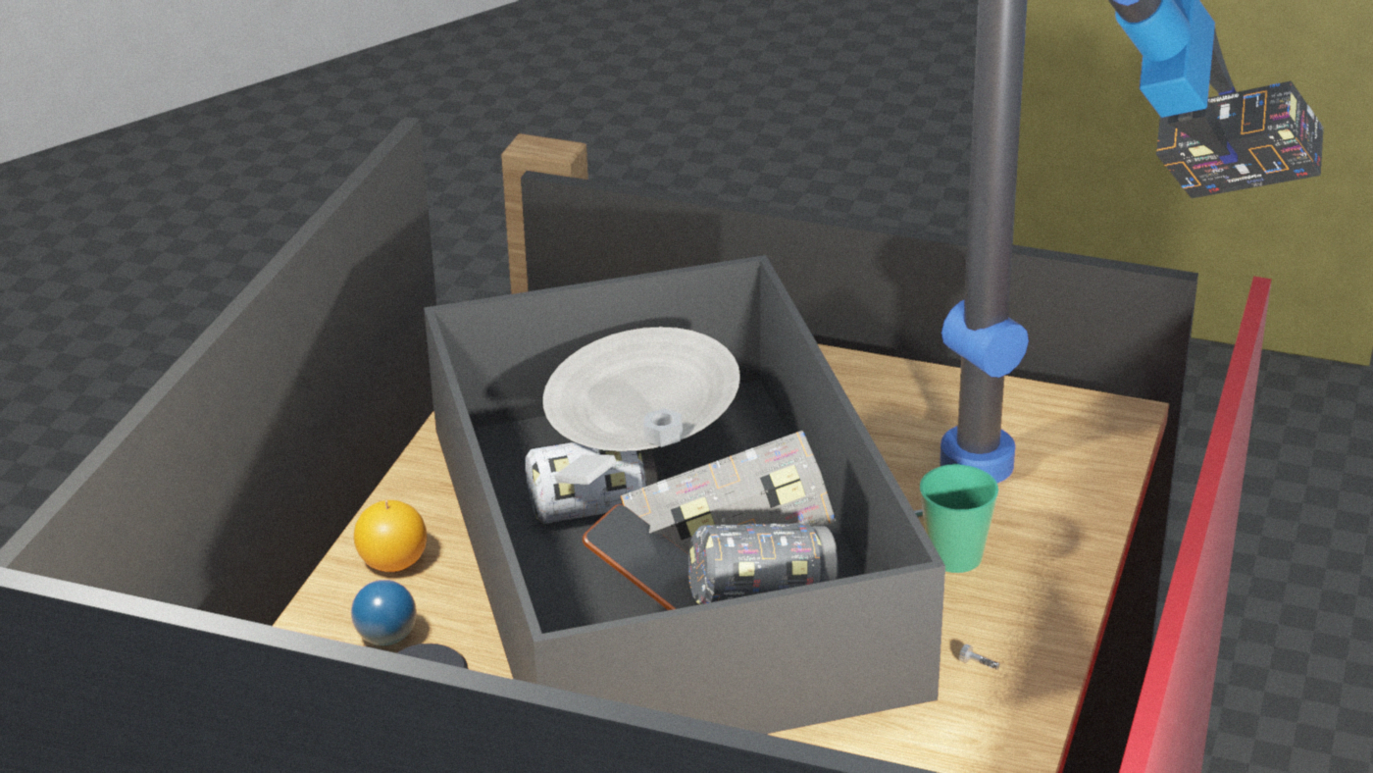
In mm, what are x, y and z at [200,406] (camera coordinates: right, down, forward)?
(-513, 21, 2476)

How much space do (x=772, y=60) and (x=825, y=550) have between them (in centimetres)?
304.8

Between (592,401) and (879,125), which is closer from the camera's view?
(592,401)

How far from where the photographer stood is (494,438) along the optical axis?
2707 mm

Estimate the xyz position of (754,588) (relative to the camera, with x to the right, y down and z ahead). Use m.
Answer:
(0.066, 0.196, 2.284)

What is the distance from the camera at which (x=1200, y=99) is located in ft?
8.207

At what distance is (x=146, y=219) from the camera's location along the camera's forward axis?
15.364 feet

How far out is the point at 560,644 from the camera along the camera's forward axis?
7.085 feet

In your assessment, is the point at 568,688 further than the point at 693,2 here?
No

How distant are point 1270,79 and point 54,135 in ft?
8.259

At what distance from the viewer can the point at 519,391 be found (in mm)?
2716

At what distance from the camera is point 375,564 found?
248.4 centimetres

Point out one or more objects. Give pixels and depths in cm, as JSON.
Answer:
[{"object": "phone", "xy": [642, 556], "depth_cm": 234.6}, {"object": "jar", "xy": [758, 559], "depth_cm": 228.2}]

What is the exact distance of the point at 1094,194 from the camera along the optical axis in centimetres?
415.8

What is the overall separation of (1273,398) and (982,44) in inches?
76.07

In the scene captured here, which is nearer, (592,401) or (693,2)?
(592,401)

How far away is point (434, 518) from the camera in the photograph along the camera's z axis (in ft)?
8.493

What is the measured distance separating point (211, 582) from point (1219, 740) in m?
1.551
